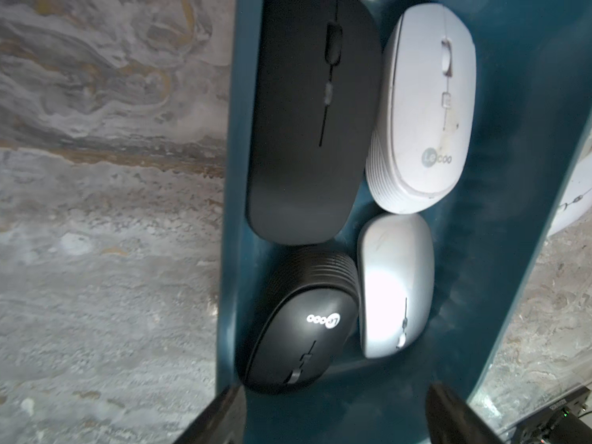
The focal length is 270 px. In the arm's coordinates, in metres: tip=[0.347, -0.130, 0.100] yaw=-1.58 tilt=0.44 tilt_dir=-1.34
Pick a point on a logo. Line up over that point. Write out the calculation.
Logo: pixel (330, 322)
Spot straight below the gripper: (294, 310)
Gap right in the picture ≈ 0.020 m
Gap up in the picture ≈ -0.012 m
Picture right, in the arm's axes = (cos(yaw), sin(yaw)) = (cos(-1.58), sin(-1.58)) = (-0.009, -1.000)
Picture up, in the arm's axes = (-sin(yaw), cos(yaw)) = (1.000, -0.009)
Move = gap right · picture right + gap up · picture up = 0.020 · (-0.009, -1.000) + (-0.012) · (1.000, -0.009) = (-0.012, -0.020) m
New position = tip + move = (0.347, -0.130) + (-0.012, -0.020) = (0.335, -0.150) m
Distance to move = √((-0.012)² + (-0.020)²) = 0.023 m
Lined up before moving (within 0.02 m)? 0.023 ≥ 0.02, so no
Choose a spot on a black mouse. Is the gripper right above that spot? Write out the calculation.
Black mouse: pixel (307, 315)
Spot straight below the gripper: (294, 310)
Gap right in the picture ≈ 0.006 m
Gap up in the picture ≈ -0.005 m
Picture right, in the arm's axes = (cos(yaw), sin(yaw)) = (cos(-1.58), sin(-1.58)) = (-0.009, -1.000)
Picture up, in the arm's axes = (-sin(yaw), cos(yaw)) = (1.000, -0.009)
Move = gap right · picture right + gap up · picture up = 0.006 · (-0.009, -1.000) + (-0.005) · (1.000, -0.009) = (-0.005, -0.006) m
New position = tip + move = (0.347, -0.130) + (-0.005, -0.006) = (0.342, -0.136) m
Distance to move = √((-0.005)² + (-0.006)²) = 0.008 m
Lined up (within 0.02 m)? 0.008 < 0.02, so yes
